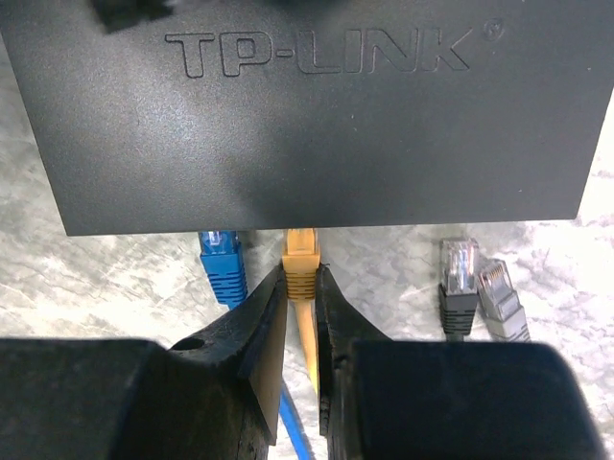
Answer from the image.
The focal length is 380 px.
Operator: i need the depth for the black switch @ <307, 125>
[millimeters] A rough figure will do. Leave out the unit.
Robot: 104
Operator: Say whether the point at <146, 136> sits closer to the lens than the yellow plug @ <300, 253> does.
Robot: yes
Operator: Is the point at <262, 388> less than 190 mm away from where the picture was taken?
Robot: yes
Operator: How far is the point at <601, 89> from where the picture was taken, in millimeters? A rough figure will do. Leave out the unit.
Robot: 100
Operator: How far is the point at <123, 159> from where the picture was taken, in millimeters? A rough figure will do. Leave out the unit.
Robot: 106
